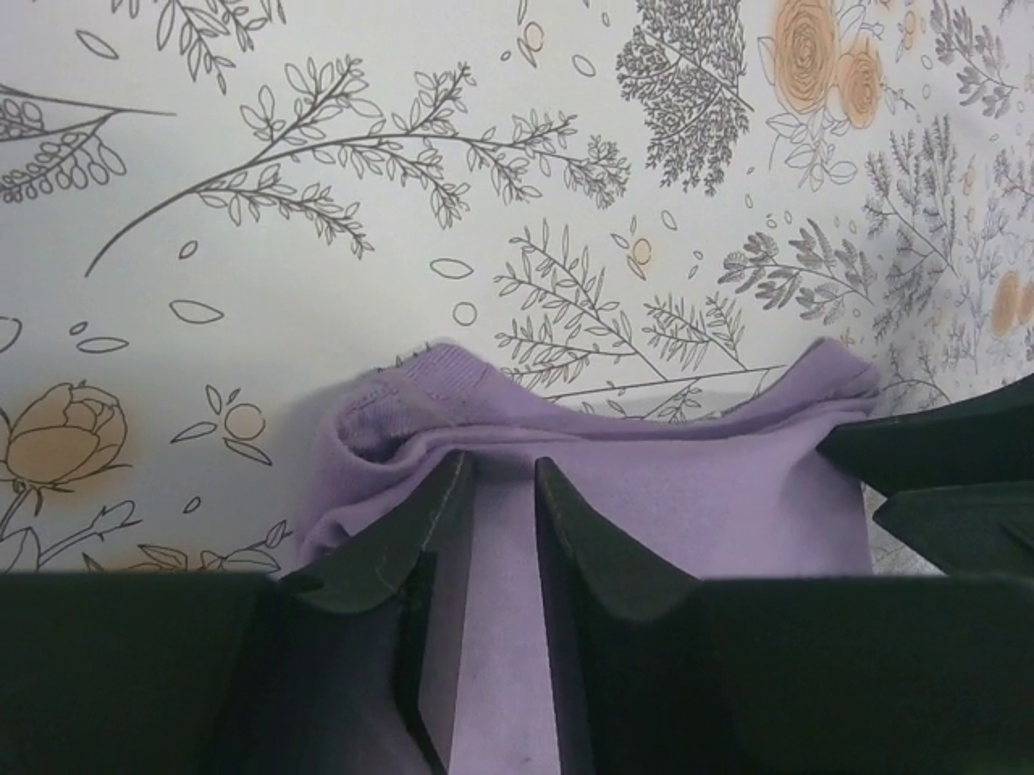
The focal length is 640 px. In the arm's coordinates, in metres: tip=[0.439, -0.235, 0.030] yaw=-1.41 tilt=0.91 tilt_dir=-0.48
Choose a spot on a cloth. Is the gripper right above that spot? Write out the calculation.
Cloth: pixel (731, 496)
Spot straight below the gripper: (485, 464)
Error right in the image: about 0.095 m
Error up in the image: about -0.027 m
Image right, in the arm's axes = (cos(yaw), sin(yaw)) = (cos(-1.41), sin(-1.41)) = (0.160, -0.987)
Image up, in the arm's axes = (-sin(yaw), cos(yaw)) = (0.987, 0.160)
Move = error right * image right + error up * image up = 0.095 * (0.160, -0.987) + (-0.027) * (0.987, 0.160) = (-0.011, -0.098) m
Target = tip + move = (0.439, -0.235) + (-0.011, -0.098) = (0.428, -0.333) m
Distance to move = sqrt((-0.011)^2 + (-0.098)^2) = 0.099 m
Lined up (within 0.02 m)? 0.099 >= 0.02, so no
